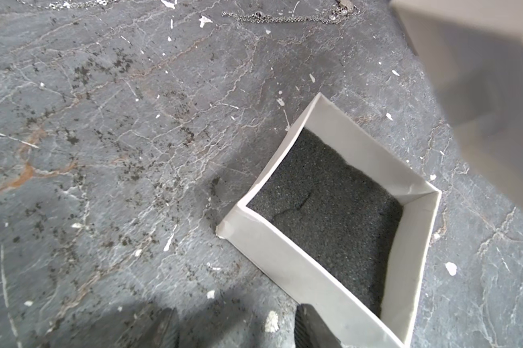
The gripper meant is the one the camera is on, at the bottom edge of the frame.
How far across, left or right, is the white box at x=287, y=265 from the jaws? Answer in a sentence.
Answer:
Measured sideways from the fingers, the position of the white box at x=287, y=265 is 0.7 in right.
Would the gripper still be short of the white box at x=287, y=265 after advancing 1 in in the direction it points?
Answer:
no
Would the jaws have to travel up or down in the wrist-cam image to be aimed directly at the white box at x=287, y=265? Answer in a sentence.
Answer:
In the wrist camera frame, the gripper points at the white box at x=287, y=265 by going up.
